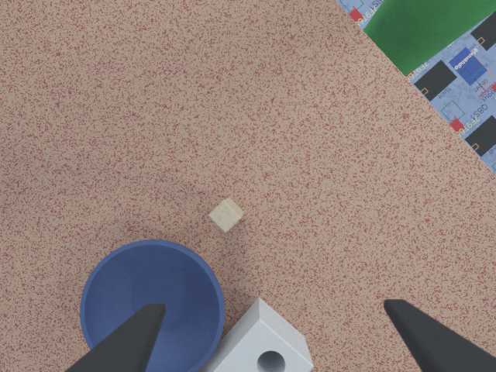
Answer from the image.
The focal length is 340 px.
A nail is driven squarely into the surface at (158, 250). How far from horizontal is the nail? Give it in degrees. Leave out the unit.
42
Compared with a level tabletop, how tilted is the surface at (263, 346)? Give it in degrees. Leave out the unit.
0
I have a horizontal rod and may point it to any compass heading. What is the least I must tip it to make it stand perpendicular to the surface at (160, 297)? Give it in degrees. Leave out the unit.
90
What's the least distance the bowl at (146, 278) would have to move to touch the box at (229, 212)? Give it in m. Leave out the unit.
0.028
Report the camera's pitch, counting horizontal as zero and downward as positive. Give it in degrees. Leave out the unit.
89
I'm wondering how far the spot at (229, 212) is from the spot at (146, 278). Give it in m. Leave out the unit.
0.102
